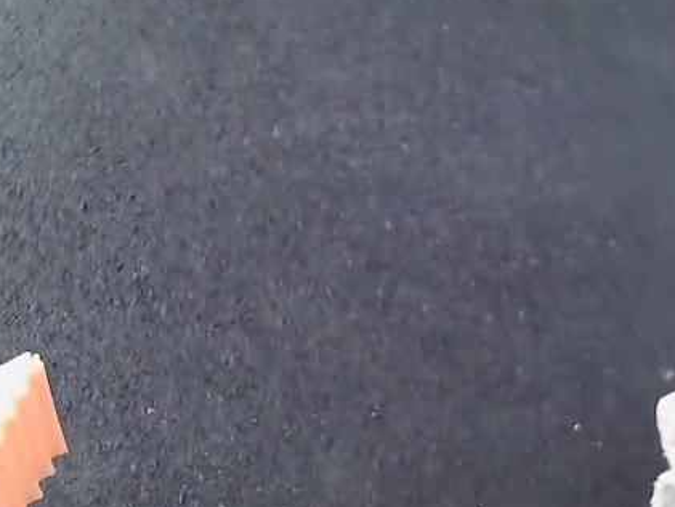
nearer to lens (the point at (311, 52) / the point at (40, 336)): The point at (40, 336).
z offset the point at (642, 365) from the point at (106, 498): 3.3cm.
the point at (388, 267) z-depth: 26.1cm.
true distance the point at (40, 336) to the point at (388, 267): 10.5cm.
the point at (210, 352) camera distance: 24.3cm.
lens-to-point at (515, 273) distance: 26.4cm.
